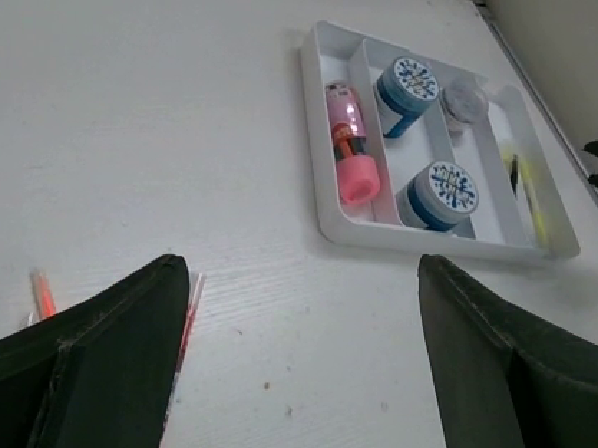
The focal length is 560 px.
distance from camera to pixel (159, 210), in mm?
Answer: 477 mm
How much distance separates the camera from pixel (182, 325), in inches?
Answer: 5.8 in
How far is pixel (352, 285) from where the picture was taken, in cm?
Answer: 52.6 cm
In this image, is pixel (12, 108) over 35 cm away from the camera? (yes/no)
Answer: yes
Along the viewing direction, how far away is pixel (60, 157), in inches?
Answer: 18.2 in
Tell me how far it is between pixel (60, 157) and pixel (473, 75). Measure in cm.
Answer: 52.2 cm
